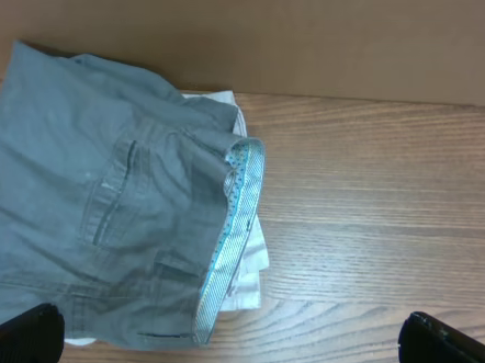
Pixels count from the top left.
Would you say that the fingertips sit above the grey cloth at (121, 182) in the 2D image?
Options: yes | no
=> no
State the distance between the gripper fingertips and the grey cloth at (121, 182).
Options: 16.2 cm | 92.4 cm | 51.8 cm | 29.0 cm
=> 29.0 cm
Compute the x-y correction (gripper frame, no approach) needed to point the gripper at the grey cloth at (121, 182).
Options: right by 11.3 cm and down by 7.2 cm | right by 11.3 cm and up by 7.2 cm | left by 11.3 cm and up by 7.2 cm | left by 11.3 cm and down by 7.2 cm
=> left by 11.3 cm and down by 7.2 cm
